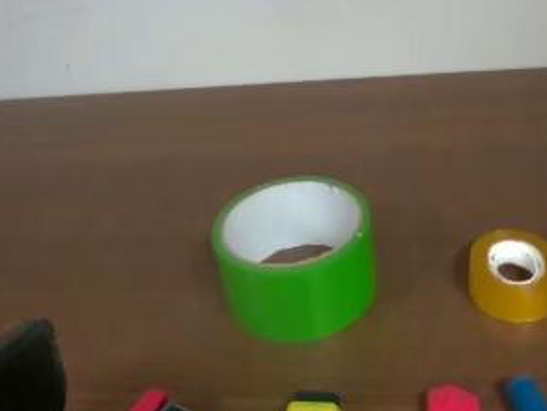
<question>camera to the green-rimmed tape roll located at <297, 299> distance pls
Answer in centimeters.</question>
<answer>31.4 centimeters</answer>
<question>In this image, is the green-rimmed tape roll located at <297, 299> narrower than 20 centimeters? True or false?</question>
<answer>true</answer>
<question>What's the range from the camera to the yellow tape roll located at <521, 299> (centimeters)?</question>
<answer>32.2 centimeters</answer>
